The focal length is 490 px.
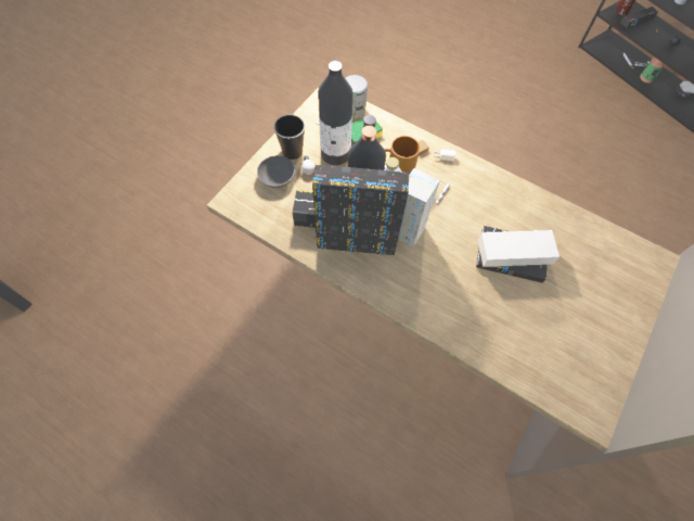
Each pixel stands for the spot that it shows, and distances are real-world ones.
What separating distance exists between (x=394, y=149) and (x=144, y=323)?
1.22 meters

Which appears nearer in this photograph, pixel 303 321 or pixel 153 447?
pixel 153 447

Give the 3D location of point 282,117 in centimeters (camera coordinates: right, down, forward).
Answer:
(-17.7, -39.2, 133.4)

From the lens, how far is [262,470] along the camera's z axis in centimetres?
167.2

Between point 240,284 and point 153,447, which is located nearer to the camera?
point 153,447

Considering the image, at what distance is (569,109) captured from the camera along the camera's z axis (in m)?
2.47

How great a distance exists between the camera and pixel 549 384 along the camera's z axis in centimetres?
111.3

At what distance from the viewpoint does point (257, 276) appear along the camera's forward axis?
2008 millimetres

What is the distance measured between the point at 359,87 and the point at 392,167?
1.064 feet

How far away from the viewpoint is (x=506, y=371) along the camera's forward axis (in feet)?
3.69

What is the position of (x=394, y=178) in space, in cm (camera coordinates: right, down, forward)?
(10.0, -17.3, 102.5)

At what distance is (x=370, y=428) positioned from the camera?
174.2cm

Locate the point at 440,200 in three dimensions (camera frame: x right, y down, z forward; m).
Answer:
(0.259, -0.166, 1.340)

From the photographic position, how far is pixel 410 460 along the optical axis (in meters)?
1.69

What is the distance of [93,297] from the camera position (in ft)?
6.40

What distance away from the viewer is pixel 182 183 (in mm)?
2213

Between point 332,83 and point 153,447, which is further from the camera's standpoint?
point 153,447

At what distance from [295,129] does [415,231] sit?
46.7 cm

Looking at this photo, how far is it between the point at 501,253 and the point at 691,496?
1.23 meters

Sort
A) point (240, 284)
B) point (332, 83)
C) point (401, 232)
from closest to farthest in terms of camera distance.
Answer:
point (332, 83) < point (401, 232) < point (240, 284)

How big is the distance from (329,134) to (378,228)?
0.31 m

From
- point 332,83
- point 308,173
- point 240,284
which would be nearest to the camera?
point 332,83

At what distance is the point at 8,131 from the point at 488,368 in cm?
245.8
